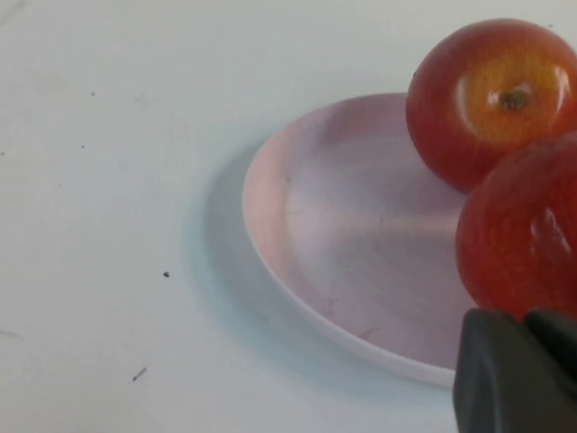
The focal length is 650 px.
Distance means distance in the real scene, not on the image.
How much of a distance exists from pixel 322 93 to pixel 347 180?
0.087 meters

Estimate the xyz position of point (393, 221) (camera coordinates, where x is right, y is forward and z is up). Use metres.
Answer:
(0.049, 0.309, -0.003)

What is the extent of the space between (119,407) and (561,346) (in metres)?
0.175

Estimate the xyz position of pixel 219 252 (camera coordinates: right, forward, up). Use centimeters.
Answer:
(-3.1, 29.2, -1.6)

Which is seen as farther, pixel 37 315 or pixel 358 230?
pixel 358 230

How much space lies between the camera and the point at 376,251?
0.295 meters

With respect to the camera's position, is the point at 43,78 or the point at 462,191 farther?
the point at 43,78

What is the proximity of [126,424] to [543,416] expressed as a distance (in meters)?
0.180

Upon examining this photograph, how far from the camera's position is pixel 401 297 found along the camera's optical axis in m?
0.275

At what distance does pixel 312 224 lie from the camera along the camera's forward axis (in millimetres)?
306

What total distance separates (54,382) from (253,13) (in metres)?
0.320

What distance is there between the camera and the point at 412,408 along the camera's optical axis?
23.7cm

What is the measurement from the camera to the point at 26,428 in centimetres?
22.5

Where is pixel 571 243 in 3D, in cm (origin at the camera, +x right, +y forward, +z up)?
(9.0, 21.3, -0.9)

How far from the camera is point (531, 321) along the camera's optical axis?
107 millimetres

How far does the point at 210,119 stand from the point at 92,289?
0.445 ft

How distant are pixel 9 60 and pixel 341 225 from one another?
9.89 inches

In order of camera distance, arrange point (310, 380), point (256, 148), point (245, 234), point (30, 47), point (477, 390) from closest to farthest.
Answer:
1. point (477, 390)
2. point (310, 380)
3. point (245, 234)
4. point (256, 148)
5. point (30, 47)

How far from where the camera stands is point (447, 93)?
0.923 ft

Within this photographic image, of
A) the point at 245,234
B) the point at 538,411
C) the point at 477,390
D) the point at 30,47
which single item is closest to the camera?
the point at 538,411

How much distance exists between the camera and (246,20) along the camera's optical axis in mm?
467

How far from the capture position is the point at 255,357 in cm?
25.0
